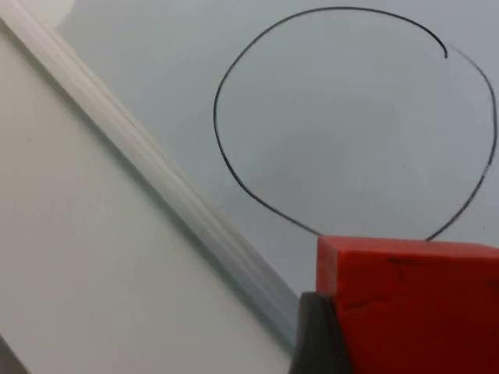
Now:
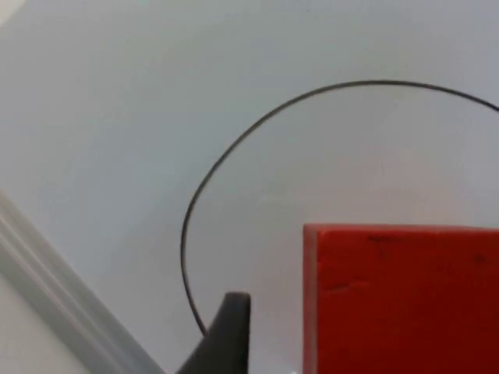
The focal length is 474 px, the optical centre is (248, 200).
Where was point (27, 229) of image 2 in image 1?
[118, 111]
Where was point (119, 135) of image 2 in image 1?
[175, 52]
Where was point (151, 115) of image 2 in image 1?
[195, 39]
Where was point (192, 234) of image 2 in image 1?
[222, 112]
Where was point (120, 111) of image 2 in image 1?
[175, 37]
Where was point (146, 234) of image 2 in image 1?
[193, 113]
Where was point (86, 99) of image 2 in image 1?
[154, 31]
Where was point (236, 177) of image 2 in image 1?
[250, 75]
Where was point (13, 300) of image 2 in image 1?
[108, 159]
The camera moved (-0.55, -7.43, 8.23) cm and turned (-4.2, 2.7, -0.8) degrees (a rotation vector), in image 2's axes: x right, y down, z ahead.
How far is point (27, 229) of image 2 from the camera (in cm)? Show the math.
Same point in image 1: (118, 111)
Lens distortion: small
With the camera's turn undone = (118, 111) rotated by (4.2, -2.7, 0.8) degrees = (93, 71)
Shift in y = 71 - 229 = -158 px
Pixels from centre = 71 - 200 = -129 px
Depth = (focal length · move down - pixels from centre · move ahead) / shift = (474 · (-7.43) - (-129) · 8.23) / (-158) = (-3521.82 - (-1061.67)) / (-158) = -2460.15 / (-158) = 15.6 cm
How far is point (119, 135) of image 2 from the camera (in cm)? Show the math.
Same point in image 1: (175, 52)
Lens distortion: small
With the camera's turn undone = (175, 52) rotated by (4.2, -2.7, 0.8) degrees = (152, 10)
Shift in y = 10 - 135 = -125 px
Pixels from centre = 10 - 200 = -190 px
Depth = (focal length · move down - pixels from centre · move ahead) / shift = (474 · (-7.43) - (-190) · 8.23) / (-125) = (-3521.82 - (-1563.7)) / (-125) = -1958.12 / (-125) = 15.7 cm
